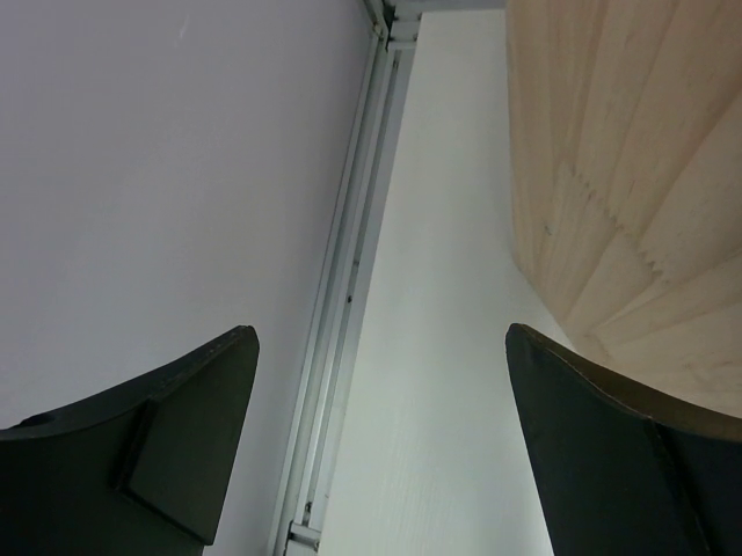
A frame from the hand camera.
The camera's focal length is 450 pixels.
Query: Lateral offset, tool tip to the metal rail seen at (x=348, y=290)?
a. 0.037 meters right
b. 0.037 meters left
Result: b.
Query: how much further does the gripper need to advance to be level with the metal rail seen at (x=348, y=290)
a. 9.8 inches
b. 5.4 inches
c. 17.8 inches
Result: a.
